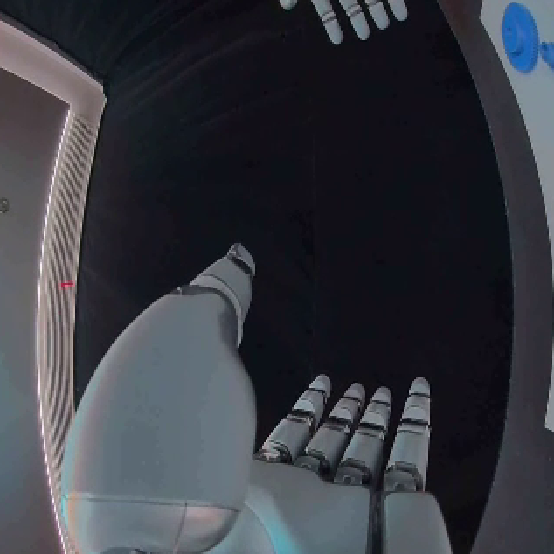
The image puts pixel (58, 523) at a depth of 65.5 centimetres.
Looking at pixel (81, 247) and pixel (166, 215), the one further back is pixel (81, 247).
Pixel (63, 196) is farther from the camera than pixel (280, 233) by 27.8 centimetres.
The image puts pixel (65, 311) at a depth of 95.2 centimetres.
Along the camera's viewing axis, pixel (124, 124) is 105.2 centimetres out.
